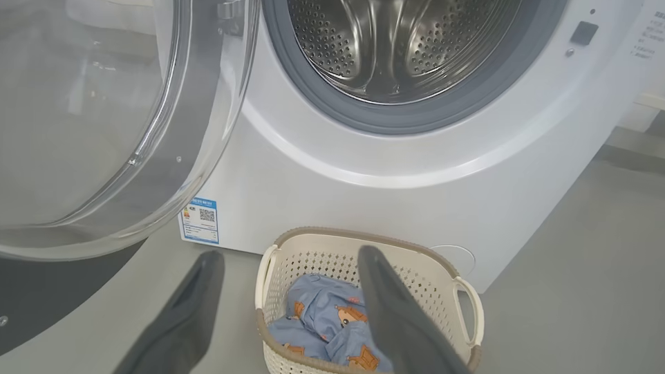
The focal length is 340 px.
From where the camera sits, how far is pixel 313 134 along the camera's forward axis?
0.464 meters

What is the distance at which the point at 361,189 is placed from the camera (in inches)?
19.57

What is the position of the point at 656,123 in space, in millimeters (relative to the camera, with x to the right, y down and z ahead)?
(1237, -244, 1377)

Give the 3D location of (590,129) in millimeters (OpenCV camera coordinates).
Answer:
(308, -68, 431)

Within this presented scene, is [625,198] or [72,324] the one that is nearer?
[72,324]

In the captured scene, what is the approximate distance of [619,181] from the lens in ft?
3.795

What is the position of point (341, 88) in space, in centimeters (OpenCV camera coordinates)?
(1.1, -13.2, 46.5)

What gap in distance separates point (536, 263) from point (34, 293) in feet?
2.759

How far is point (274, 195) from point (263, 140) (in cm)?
9.6

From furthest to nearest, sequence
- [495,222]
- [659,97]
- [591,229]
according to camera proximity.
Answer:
[659,97]
[591,229]
[495,222]

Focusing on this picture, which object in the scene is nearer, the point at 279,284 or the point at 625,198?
the point at 279,284

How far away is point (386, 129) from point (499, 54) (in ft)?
0.500

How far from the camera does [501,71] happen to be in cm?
41.5

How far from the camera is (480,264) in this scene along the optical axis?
579 millimetres

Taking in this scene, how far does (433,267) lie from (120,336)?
467 millimetres

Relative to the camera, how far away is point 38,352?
406 mm

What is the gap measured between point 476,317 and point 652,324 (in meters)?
0.508

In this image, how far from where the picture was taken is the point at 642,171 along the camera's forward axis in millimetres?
1259

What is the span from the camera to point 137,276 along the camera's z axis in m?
0.527

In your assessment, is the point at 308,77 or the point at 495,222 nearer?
the point at 308,77

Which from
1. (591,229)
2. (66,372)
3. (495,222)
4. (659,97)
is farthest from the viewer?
(659,97)

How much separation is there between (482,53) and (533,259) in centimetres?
52.3

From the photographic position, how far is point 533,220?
0.519 metres
